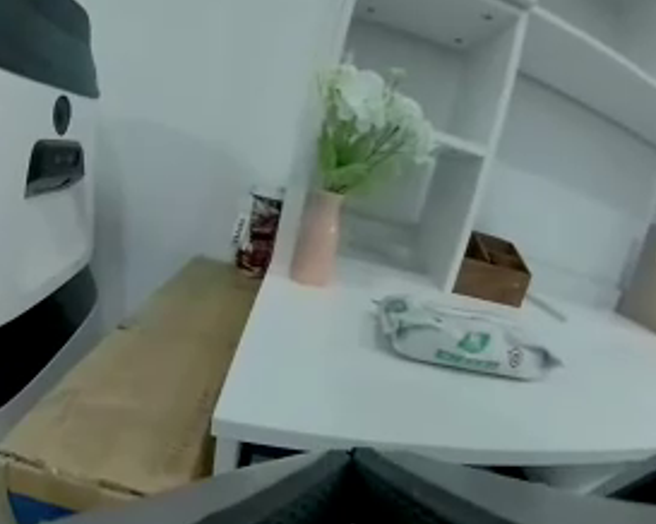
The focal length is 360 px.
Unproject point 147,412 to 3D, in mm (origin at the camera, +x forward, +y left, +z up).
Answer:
(277, 154, -125)

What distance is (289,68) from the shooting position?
2.256 feet

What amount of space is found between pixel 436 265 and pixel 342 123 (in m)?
0.32

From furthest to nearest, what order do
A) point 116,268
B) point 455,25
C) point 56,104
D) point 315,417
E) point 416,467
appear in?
point 116,268 → point 455,25 → point 56,104 → point 315,417 → point 416,467

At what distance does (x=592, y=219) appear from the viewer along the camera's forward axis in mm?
805

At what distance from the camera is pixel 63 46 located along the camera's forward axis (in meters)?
0.38

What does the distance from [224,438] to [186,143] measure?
661mm

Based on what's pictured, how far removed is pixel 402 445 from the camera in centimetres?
20.9

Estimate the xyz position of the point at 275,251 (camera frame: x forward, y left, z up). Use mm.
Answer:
(531, 78, 16)

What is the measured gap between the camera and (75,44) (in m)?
0.41

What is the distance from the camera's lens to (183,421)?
279mm

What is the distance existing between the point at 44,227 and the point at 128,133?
35.5 centimetres

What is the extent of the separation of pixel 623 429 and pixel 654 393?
183mm

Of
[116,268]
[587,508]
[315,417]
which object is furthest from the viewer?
[116,268]

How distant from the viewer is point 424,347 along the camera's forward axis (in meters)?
0.32

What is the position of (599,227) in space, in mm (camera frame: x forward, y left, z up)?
(810, -712, 102)

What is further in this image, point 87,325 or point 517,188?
point 517,188

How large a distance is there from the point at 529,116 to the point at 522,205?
20.9cm

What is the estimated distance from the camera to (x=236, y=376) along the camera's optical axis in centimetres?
24.4

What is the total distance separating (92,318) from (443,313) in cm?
62.0

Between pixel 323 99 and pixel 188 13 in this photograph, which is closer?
pixel 323 99

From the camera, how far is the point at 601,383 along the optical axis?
0.36 meters

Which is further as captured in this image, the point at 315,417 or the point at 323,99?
the point at 323,99
